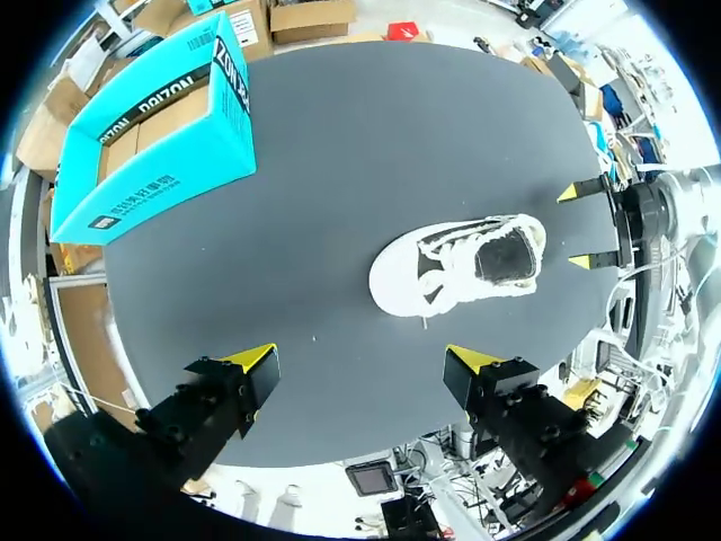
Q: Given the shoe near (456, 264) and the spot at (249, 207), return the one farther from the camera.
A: spot at (249, 207)
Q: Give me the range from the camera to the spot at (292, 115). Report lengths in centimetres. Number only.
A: 27.9
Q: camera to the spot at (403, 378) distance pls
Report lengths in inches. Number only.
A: 12.0
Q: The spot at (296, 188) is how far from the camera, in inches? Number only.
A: 11.1
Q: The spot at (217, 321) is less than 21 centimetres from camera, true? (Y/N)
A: N
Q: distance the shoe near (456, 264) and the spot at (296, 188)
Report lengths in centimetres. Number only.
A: 20.9
